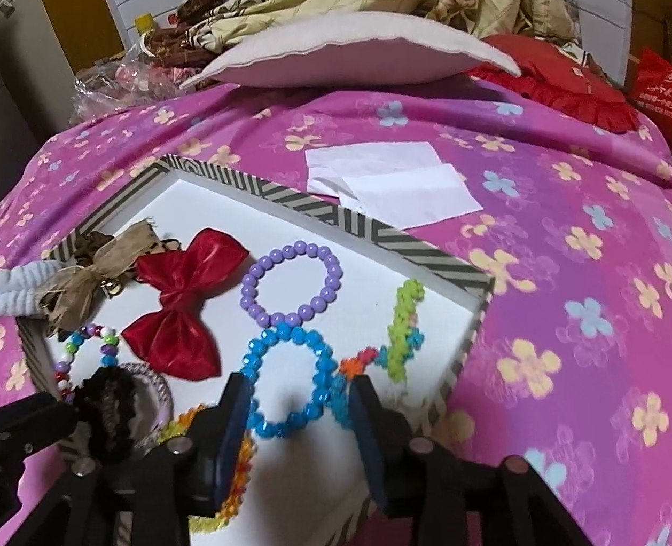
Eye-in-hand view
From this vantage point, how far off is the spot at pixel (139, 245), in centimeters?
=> 22.1 centimeters
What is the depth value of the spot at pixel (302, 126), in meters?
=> 0.370 meters
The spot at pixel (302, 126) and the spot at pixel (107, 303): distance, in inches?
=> 11.5 inches
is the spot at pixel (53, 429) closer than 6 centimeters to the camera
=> no
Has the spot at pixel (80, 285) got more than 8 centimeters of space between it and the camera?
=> yes
